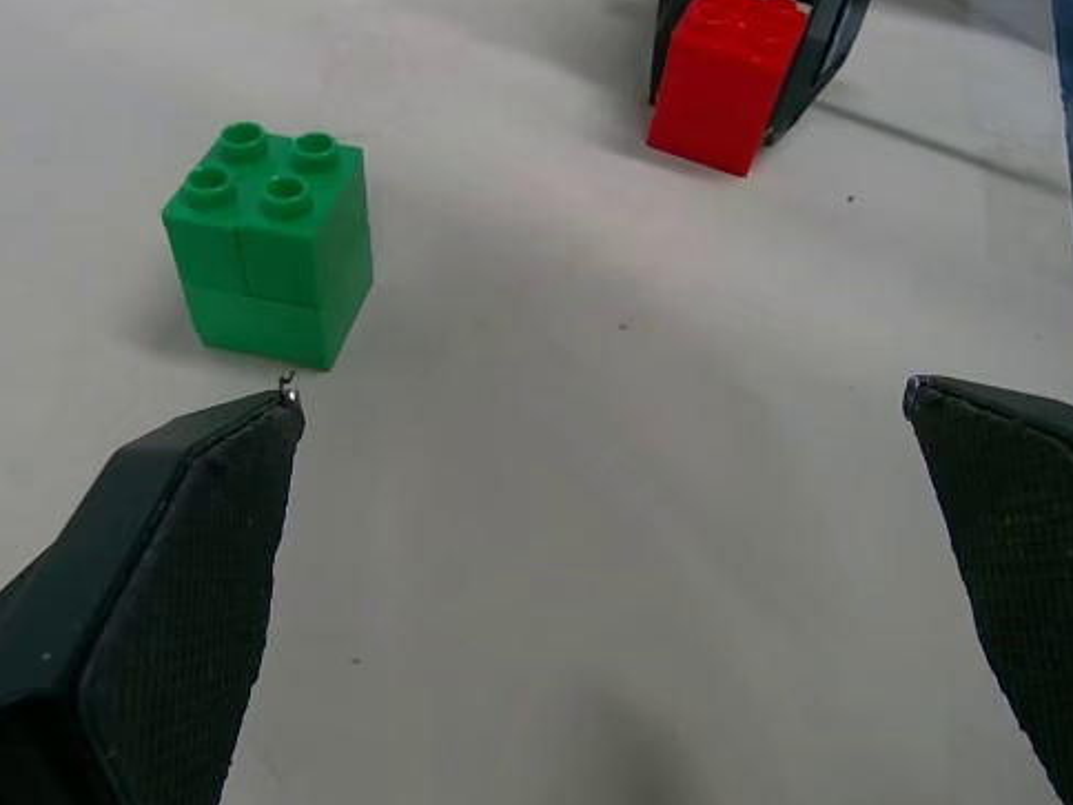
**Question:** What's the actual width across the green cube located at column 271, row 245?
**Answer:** About 0.044 metres

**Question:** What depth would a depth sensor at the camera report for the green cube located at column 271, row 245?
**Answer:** About 0.162 metres

